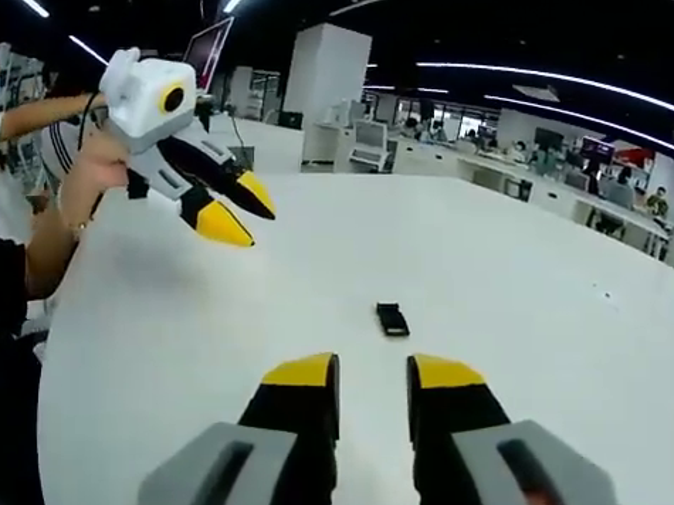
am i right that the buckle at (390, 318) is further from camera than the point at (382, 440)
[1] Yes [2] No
1
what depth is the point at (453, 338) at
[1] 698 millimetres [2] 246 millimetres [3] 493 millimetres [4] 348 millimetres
2
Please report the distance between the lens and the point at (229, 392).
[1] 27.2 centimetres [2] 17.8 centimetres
2
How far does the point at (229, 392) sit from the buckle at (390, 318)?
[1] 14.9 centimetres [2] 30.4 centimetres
1
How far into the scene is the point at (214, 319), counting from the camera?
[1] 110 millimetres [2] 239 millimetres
2
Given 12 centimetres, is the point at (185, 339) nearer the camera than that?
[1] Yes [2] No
2
